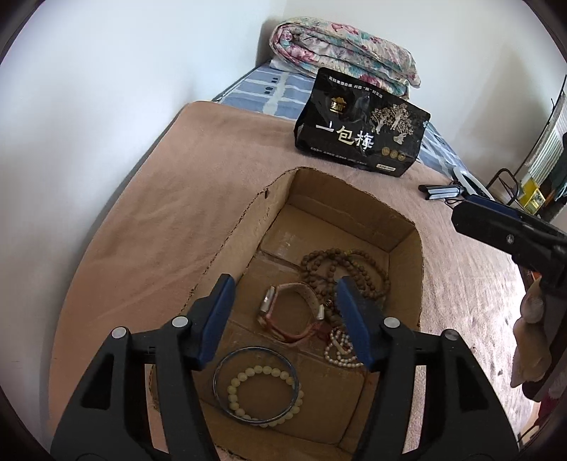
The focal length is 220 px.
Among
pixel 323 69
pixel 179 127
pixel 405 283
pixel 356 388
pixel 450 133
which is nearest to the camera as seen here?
pixel 356 388

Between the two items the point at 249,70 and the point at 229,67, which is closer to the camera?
the point at 229,67

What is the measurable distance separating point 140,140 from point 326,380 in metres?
0.386

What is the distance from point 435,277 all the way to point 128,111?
0.496 m

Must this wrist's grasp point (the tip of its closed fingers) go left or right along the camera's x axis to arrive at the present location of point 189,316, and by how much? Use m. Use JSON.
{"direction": "left", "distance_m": 0.039}

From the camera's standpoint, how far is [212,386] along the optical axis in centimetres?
13.3

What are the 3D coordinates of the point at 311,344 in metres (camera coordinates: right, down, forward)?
(0.024, 0.108, 0.174)

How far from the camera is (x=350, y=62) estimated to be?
2.487 feet

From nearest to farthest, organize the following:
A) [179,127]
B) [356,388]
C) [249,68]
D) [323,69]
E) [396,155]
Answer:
[356,388]
[323,69]
[179,127]
[396,155]
[249,68]

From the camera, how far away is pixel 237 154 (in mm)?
323

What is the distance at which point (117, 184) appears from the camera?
236 mm

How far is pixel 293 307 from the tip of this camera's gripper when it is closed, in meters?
0.078

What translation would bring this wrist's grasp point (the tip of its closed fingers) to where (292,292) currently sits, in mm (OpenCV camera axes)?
(8, 31, 73)

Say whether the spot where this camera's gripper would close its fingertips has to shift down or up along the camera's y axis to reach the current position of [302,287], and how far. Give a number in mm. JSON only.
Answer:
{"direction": "down", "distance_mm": 26}

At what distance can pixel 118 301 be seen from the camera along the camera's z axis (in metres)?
0.154

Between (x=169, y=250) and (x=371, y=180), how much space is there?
33.8 cm

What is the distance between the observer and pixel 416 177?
0.422 m

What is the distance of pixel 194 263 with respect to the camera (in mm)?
200

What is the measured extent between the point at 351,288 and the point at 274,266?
0.124 metres

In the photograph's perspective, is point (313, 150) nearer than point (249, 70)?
Yes

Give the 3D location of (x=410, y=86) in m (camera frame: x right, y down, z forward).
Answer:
(0.621, -0.674, 0.783)

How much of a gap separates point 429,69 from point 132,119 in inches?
66.48

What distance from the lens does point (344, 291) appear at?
10.2cm

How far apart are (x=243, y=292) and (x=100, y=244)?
0.173m

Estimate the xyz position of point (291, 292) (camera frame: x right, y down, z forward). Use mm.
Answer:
(6, 66, 203)

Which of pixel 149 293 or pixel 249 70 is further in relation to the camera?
pixel 249 70

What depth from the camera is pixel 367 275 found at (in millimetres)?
230
